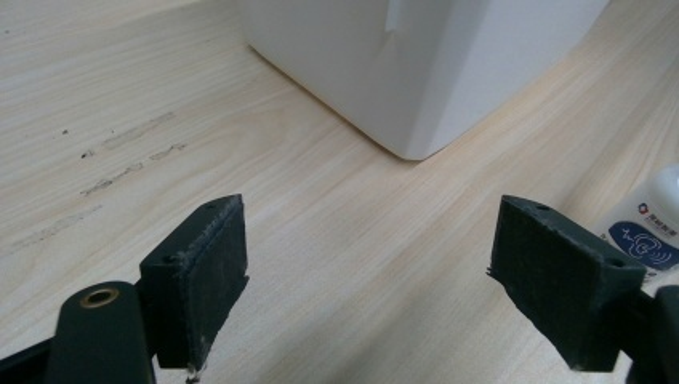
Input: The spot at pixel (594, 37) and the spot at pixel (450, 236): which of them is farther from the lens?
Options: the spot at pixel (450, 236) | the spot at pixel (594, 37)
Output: the spot at pixel (594, 37)
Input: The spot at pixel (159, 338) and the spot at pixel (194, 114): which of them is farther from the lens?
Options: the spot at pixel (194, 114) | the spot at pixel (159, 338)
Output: the spot at pixel (194, 114)
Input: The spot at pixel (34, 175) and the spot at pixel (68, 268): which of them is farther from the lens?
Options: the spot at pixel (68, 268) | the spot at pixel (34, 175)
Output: the spot at pixel (34, 175)
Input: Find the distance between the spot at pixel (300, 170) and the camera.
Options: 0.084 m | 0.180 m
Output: 0.180 m
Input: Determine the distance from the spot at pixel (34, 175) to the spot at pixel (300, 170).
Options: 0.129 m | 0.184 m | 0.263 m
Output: 0.129 m
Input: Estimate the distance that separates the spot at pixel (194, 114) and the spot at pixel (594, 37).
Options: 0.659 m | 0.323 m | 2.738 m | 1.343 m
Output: 0.323 m
